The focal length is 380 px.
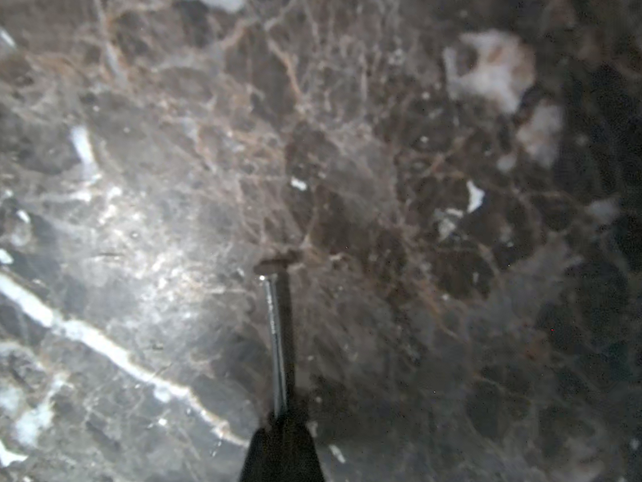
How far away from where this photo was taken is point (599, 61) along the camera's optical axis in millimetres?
75

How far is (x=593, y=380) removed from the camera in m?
0.097

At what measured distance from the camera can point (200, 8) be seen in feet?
0.223

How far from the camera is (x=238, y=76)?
0.072 meters

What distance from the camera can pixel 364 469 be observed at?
0.342ft

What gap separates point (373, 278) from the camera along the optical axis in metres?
0.087

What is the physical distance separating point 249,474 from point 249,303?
0.104ft

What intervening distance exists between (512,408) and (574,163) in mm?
54

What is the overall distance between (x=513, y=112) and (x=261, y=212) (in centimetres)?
5.2

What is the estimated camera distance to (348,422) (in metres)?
0.099

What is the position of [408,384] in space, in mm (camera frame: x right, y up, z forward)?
(20, -31, 96)

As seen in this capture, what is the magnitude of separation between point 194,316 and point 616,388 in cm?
9.8

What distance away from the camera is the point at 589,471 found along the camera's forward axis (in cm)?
10.6

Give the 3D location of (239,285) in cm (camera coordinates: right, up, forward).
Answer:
(-1.9, -0.9, 8.6)

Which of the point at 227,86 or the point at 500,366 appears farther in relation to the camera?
the point at 500,366

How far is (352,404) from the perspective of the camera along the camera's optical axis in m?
0.098

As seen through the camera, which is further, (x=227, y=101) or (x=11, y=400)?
(x=11, y=400)

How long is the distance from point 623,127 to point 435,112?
0.035 metres

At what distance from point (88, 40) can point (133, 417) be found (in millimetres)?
85

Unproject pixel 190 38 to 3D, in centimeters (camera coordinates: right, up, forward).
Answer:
(-2.5, 3.6, 6.9)

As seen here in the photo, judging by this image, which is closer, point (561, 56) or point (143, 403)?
point (561, 56)
